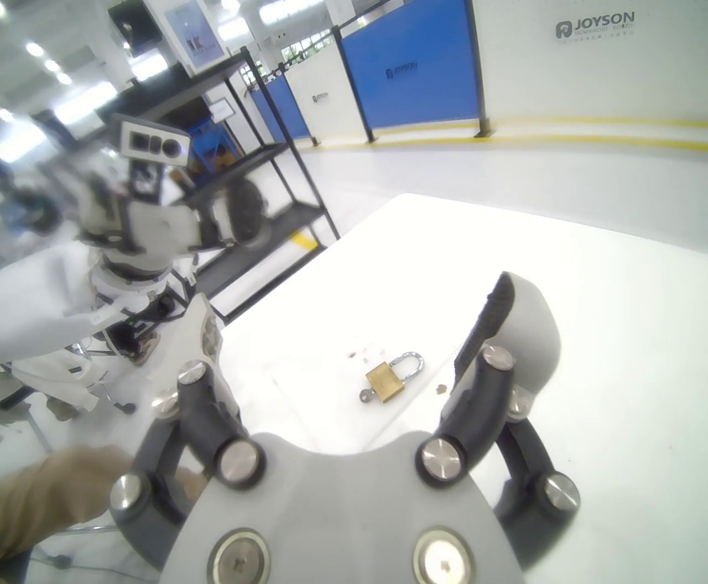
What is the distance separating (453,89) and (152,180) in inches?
100.31

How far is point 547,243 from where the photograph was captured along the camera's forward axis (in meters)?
0.40

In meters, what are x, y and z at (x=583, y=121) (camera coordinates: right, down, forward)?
(1.506, -1.015, 1.581)

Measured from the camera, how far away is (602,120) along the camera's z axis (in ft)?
4.89

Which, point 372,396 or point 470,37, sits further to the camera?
point 470,37

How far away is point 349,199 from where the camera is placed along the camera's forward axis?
2328mm

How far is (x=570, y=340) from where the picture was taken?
29.4cm

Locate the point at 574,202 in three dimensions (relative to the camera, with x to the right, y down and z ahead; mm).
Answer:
(1110, -383, 1249)

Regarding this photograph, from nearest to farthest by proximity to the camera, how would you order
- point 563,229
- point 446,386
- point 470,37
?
point 446,386 → point 563,229 → point 470,37

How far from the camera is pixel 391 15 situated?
1.96 m

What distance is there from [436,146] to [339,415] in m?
2.52

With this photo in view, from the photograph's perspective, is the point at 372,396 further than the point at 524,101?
No

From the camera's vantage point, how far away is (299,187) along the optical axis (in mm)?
2827

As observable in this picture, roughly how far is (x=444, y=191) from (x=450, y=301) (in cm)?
163.0

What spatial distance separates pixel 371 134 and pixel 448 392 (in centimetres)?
326.6

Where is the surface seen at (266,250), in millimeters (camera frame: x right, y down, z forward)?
(-368, -136, 1194)

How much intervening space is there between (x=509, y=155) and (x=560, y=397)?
6.476ft

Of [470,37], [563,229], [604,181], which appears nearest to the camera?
[563,229]

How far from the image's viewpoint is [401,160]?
2.41 meters

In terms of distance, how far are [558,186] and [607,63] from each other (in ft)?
2.50

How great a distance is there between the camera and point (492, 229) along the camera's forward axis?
474 millimetres

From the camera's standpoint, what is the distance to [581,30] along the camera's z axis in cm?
126.9

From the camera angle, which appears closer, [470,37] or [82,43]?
[470,37]
